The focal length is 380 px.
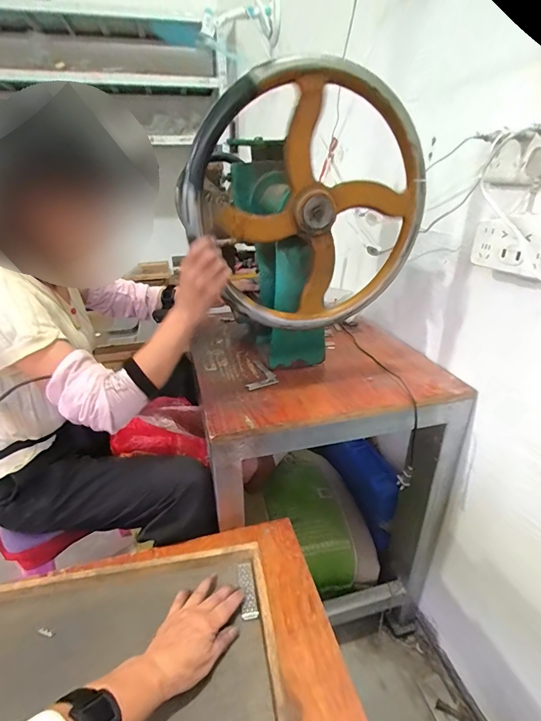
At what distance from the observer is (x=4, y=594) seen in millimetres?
515

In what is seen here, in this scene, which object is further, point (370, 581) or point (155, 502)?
point (370, 581)

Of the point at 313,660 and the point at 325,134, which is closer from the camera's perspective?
the point at 313,660

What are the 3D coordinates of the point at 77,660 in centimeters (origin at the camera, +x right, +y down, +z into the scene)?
(-24.5, 38.0, 47.6)

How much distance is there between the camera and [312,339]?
30.47 inches

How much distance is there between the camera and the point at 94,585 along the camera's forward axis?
1.741 ft

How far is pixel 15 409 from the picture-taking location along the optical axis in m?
0.71

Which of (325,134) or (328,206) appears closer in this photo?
(328,206)

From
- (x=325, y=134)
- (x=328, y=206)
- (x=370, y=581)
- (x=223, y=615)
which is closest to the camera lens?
(x=223, y=615)

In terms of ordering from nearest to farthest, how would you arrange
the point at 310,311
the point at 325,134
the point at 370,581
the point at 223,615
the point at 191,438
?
the point at 223,615 → the point at 310,311 → the point at 191,438 → the point at 370,581 → the point at 325,134

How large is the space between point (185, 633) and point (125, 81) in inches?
99.25

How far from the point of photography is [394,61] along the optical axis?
862 mm

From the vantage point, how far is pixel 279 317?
0.66 metres

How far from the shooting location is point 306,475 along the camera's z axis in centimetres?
111.8

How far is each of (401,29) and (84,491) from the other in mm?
1172

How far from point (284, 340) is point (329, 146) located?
0.76m

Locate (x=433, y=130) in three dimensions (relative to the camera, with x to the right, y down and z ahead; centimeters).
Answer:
(33.1, -46.9, 76.5)

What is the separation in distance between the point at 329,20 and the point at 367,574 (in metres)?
1.68

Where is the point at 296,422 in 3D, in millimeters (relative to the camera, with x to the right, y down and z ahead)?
(44, 104, 633)

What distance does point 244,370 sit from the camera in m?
0.80

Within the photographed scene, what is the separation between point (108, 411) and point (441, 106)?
2.757 feet

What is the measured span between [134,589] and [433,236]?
0.81 m

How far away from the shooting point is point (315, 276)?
0.65m
